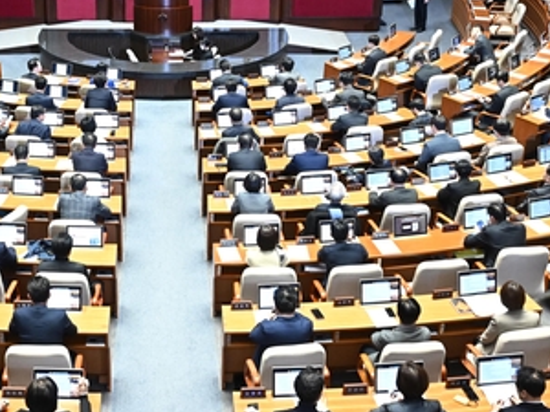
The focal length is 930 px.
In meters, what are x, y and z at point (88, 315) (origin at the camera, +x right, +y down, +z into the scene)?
(-1.39, 0.82, 6.94)

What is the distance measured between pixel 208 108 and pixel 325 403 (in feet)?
23.3

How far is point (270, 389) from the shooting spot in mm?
6186

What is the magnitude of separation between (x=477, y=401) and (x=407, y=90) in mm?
8179

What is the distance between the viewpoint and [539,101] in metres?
12.2

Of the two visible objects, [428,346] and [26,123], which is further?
[26,123]

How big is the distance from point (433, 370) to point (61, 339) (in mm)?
2585

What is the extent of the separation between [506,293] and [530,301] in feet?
2.32

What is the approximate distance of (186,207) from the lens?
35.0 ft

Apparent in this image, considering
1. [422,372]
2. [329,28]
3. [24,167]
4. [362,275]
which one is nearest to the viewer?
[422,372]

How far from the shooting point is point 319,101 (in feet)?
43.3

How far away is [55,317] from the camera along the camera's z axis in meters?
6.51

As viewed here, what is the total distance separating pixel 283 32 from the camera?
56.6ft

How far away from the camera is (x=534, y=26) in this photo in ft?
60.6

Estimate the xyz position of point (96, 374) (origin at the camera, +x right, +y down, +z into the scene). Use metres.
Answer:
(-1.37, 1.29, 7.15)

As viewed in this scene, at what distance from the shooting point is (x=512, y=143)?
34.2 ft

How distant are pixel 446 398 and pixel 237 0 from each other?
13120 millimetres

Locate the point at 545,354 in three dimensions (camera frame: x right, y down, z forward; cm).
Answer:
(180, 98, 665)

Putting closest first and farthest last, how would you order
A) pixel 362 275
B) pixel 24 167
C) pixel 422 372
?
1. pixel 422 372
2. pixel 362 275
3. pixel 24 167

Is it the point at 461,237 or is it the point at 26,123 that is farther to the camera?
the point at 26,123

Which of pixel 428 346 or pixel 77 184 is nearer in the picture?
pixel 428 346

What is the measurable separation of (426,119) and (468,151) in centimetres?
78

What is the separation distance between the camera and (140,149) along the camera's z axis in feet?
40.6
